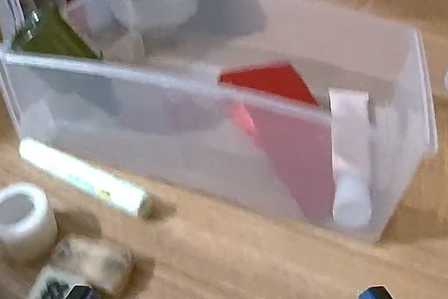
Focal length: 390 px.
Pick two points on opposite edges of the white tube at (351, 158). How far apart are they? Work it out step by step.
Physical size ≈ 1.7 cm
Endpoints: (332, 159), (370, 158)
Size in pixels = √((370 − 332)² + (159 − 158)²) = 38 px
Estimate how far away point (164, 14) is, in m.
0.31
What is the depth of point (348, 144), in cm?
16.1
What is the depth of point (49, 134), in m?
0.24
